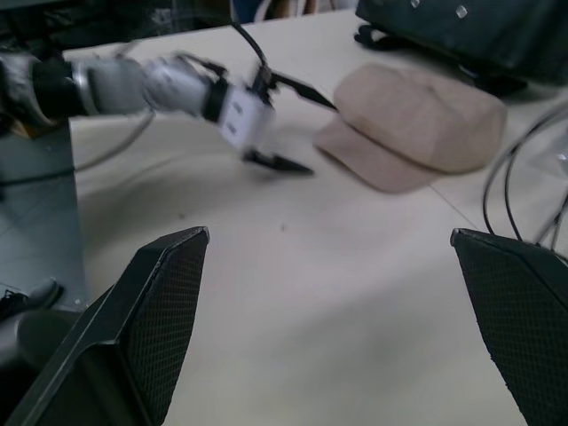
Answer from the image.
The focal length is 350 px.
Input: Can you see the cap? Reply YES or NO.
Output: YES
